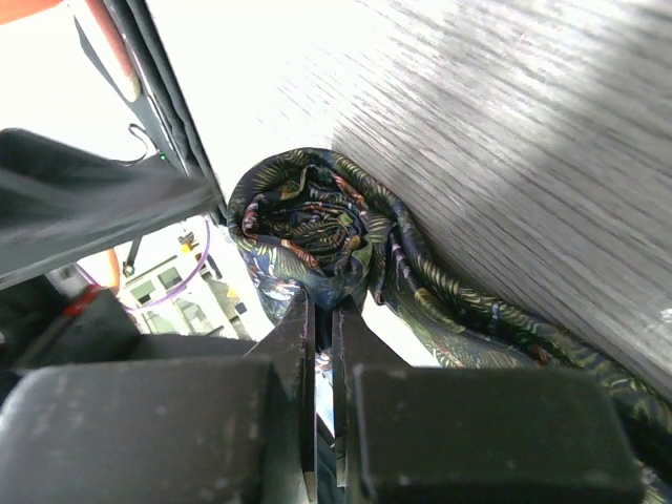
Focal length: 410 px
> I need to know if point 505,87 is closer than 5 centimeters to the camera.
No
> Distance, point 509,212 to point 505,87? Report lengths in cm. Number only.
2.8
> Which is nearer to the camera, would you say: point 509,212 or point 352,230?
point 509,212
